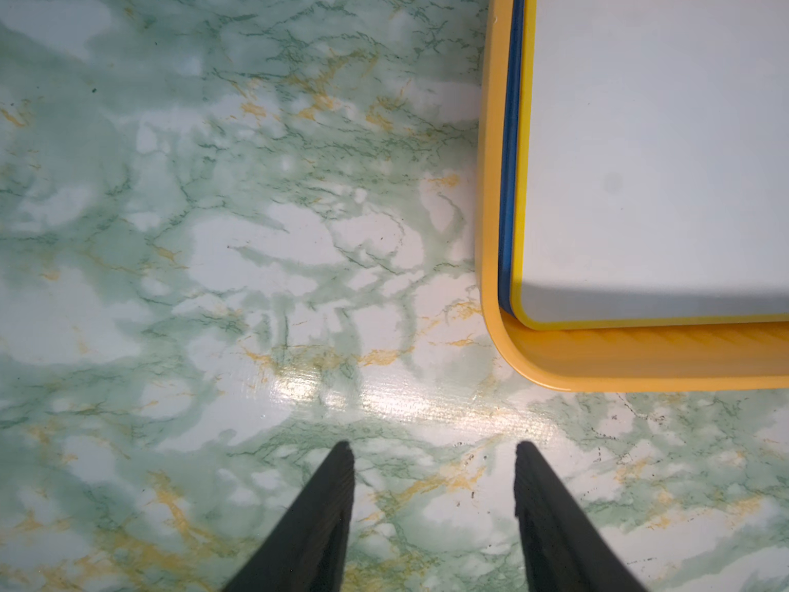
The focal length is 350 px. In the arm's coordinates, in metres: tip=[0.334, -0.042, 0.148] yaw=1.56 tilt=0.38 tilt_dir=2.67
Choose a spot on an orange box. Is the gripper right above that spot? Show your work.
Orange box: at (707, 357)
Where the gripper would land: (390, 317)
Error right in the picture ≈ 0.179 m
Error up in the picture ≈ -0.014 m
Picture right, in the arm's axes = (cos(yaw), sin(yaw)) = (cos(1.56), sin(1.56)) = (0.011, 1.000)
Picture up, in the arm's axes = (-sin(yaw), cos(yaw)) = (-1.000, 0.011)
Move = error right × picture right + error up × picture up = 0.179 × (0.011, 1.000) + (-0.014) × (-1.000, 0.011) = (0.016, 0.179) m
New position = tip + move = (0.334, -0.042) + (0.016, 0.179) = (0.350, 0.137) m
Length of the move = √(0.016² + 0.179²) = 0.180 m
Lined up (within 0.02 m)? 0.180 ≥ 0.02, so no
